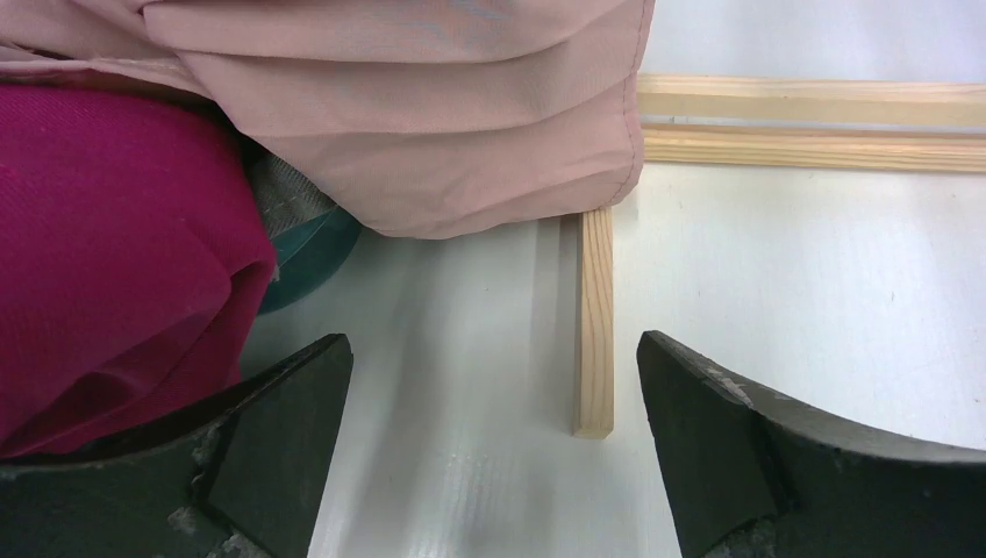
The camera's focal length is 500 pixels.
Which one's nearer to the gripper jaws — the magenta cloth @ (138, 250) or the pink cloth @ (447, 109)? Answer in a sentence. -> The pink cloth — that one's closer.
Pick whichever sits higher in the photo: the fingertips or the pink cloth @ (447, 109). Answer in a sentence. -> In the photo, the pink cloth @ (447, 109) appears higher than the fingertips.
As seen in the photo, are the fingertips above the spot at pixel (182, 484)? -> Yes.
